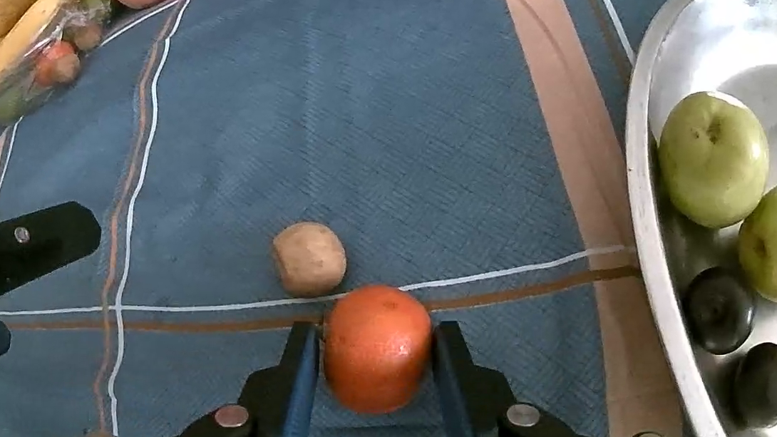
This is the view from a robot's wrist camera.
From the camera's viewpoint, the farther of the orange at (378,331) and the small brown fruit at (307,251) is the small brown fruit.
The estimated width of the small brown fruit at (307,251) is 2.3cm.
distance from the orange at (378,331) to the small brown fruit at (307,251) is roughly 4.1cm
